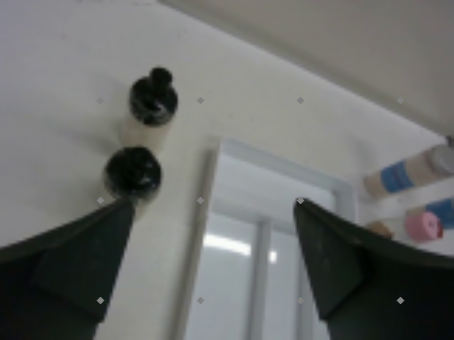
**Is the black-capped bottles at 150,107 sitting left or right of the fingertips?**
left

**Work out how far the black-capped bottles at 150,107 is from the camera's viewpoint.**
0.314 m

